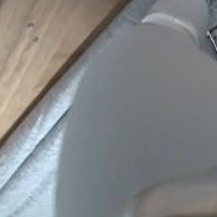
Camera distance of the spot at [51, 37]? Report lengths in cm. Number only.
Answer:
14.8
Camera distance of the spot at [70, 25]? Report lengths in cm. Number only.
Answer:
14.5
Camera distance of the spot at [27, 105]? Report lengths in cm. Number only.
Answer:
19.1
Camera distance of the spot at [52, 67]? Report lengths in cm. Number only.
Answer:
17.0
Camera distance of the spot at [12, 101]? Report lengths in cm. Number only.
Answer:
18.2
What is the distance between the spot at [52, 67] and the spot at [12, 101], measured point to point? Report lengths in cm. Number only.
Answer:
3.0
